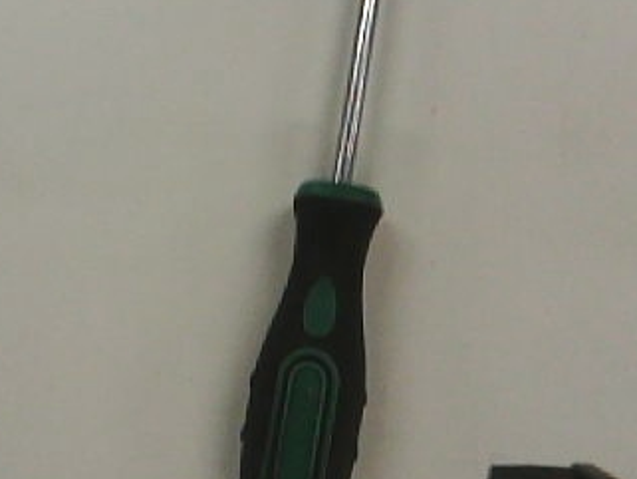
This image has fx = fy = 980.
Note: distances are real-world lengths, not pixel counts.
1. Now find how far the spot at (x=455, y=265) is from the spot at (x=566, y=98). No need to be exact. Don't use digits.
six centimetres
2. What is the distance between the camera and the spot at (x=528, y=239)? No need to be exact. Don't use digits.
thirty centimetres
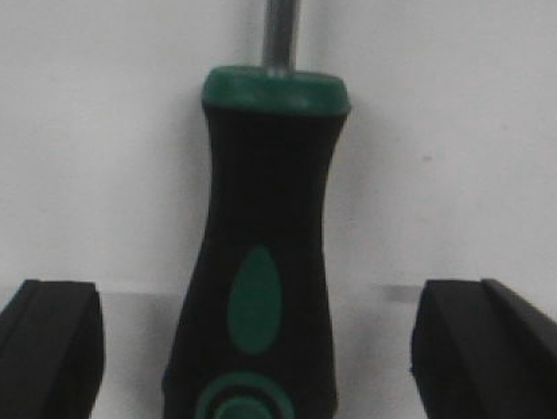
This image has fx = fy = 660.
3. Now find how far the spot at (x=199, y=278) is from the spot at (x=415, y=286). No need to be exact. Don't use digits.
five centimetres
4. What is the distance between the camera and the spot at (x=155, y=334)? No need to be exact. Don't use digits.
fourteen centimetres
